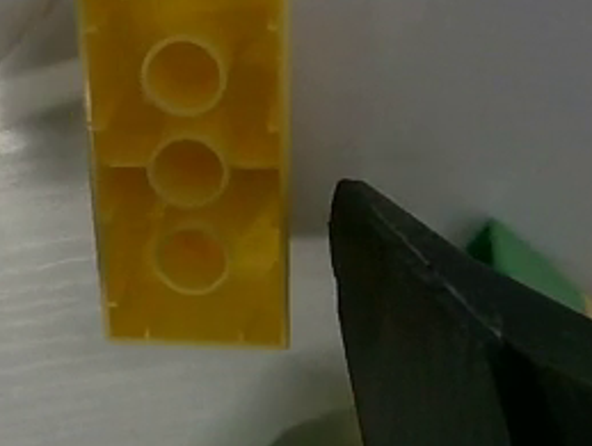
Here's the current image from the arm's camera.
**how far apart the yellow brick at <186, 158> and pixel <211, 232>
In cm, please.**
1.3 cm.

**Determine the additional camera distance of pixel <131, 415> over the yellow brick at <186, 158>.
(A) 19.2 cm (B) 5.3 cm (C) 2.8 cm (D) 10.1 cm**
B

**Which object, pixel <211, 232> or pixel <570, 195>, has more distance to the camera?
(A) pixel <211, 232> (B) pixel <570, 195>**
B

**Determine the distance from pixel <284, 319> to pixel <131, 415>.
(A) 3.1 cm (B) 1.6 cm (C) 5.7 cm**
C

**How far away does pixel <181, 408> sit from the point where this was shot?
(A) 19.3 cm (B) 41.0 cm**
A

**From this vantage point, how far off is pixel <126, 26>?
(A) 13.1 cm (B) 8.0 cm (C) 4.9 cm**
A

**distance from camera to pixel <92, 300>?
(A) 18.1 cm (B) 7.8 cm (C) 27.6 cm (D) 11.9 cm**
A

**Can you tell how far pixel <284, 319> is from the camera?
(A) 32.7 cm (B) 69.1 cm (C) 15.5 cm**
C

